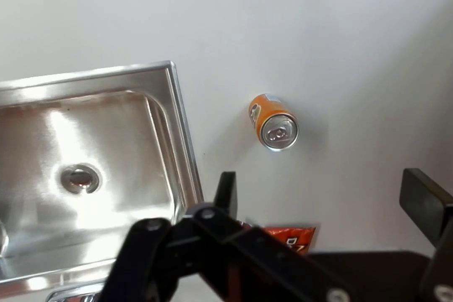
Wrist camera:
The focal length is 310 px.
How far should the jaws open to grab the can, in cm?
5.3 cm
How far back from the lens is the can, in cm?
39.5 cm
